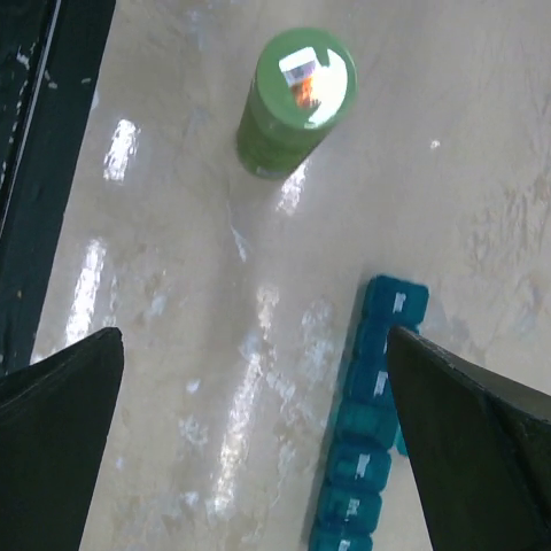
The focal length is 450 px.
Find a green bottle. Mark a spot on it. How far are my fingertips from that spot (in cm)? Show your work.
Where the fingertips would meet: at (253, 336), depth ≈ 14.9 cm
Green bottle: at (303, 85), depth ≈ 21.0 cm
Ahead = object depth − fingertip depth = 21.0 − 14.9 = 6.1 cm
Right of the fingertips ≈ 2.3 cm
Down from the fingertips ≈ -11.0 cm
Distance = √(ahead² + right² + down²) = √(6.1² + 2.3² + (-11.0)²) = 12.8 cm
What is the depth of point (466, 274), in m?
0.335
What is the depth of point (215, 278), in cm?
31.0
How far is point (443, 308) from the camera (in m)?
0.332
